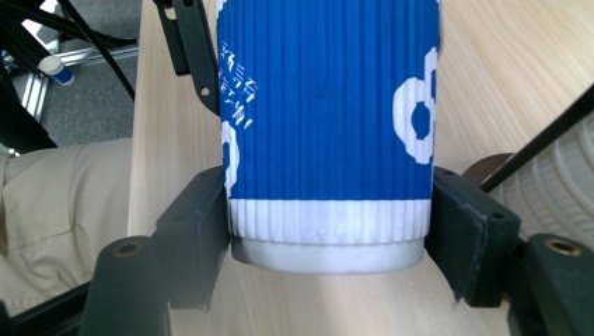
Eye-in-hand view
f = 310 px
| the surface at x=471, y=308–the cup near x=329, y=105 distance | 18.5 centimetres |
| dist the surface at x=367, y=123 to the surface at x=465, y=16 | 31.9 centimetres |
| camera range to the cup near x=329, y=105 | 6.9 centimetres |
